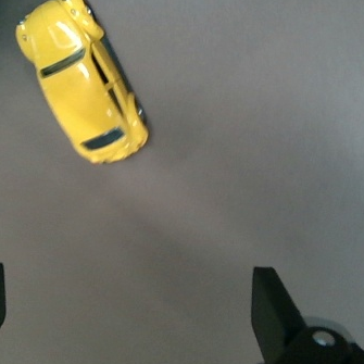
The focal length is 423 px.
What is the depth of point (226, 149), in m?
0.28
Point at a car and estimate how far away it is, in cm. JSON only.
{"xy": [84, 81], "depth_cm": 24.1}
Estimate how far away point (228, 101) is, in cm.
26.9
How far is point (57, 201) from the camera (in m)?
0.30
